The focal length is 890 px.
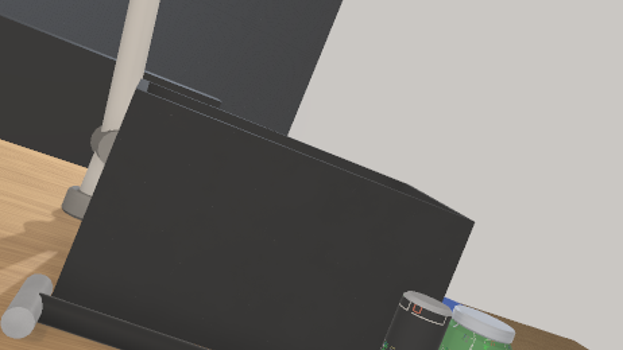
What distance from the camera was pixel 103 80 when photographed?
2.684 meters

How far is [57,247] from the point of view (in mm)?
1071

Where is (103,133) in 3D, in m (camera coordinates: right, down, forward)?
(-0.290, -0.058, 1.251)

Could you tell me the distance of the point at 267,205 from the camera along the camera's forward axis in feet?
2.980

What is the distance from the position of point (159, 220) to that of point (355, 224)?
199 mm

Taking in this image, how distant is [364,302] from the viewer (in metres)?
0.941

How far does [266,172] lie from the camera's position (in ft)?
2.964

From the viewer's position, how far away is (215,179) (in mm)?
896

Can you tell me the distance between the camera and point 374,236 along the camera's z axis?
3.058ft

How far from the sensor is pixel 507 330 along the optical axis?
3.304 feet

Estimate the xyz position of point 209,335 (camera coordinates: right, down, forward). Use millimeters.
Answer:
(-103, 163, 918)

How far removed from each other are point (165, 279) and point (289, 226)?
13.4cm

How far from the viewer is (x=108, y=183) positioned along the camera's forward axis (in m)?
0.879

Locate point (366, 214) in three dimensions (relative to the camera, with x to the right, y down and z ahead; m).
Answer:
(0.057, 0.041, 0.927)
